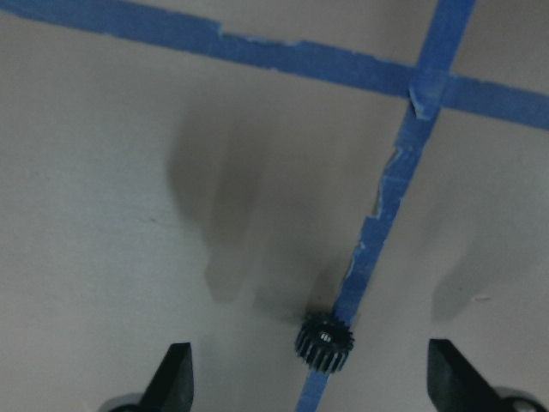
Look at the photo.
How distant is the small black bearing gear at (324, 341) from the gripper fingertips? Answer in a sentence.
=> Right now, the small black bearing gear at (324, 341) is 12 mm from the gripper tips.
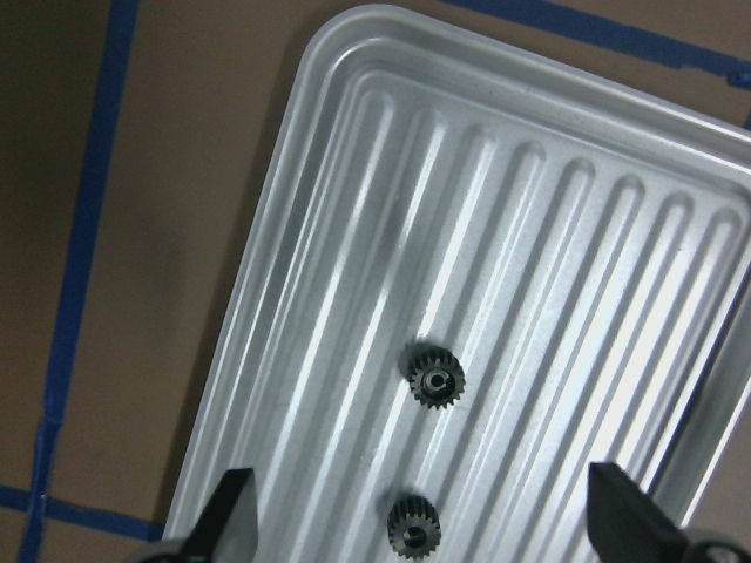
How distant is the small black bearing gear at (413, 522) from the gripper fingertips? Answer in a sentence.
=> Right now, the small black bearing gear at (413, 522) is 71 mm from the gripper tips.
